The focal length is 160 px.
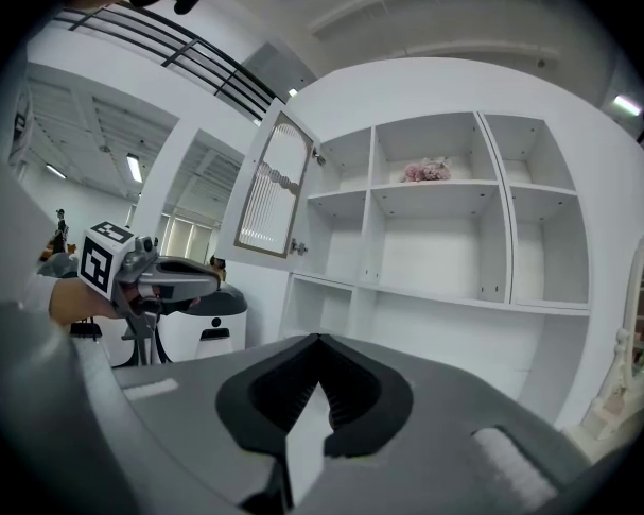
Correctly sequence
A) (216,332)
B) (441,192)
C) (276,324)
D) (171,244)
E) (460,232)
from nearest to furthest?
1. (441,192)
2. (460,232)
3. (216,332)
4. (276,324)
5. (171,244)

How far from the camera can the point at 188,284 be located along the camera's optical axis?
16.5 cm

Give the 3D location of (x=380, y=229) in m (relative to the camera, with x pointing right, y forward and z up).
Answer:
(0.230, 0.608, 0.109)

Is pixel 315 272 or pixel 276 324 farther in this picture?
pixel 276 324

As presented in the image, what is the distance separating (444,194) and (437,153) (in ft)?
1.10

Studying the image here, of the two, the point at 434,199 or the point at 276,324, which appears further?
the point at 276,324

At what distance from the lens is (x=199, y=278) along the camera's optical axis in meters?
0.18

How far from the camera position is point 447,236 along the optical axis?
0.52m

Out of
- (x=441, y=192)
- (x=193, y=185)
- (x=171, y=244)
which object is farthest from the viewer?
(x=171, y=244)

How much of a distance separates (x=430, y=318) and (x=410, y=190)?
1.506 feet

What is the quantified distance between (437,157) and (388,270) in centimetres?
57.3

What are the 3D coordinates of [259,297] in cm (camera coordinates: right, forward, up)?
(-45.9, 111.0, -29.5)

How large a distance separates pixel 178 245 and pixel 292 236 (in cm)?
611.1

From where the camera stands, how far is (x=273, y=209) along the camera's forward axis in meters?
0.53

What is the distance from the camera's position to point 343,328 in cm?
70.9

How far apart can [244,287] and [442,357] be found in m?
1.38

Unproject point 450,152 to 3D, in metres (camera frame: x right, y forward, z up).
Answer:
(0.560, 0.518, 0.461)

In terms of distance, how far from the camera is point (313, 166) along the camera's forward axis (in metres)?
0.66

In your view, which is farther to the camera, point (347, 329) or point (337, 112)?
point (337, 112)

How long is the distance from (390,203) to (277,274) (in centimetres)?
79.2

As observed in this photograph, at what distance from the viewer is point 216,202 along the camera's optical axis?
3.02 m

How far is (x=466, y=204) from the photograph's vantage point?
1.355 ft

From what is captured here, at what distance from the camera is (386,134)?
1.794 feet
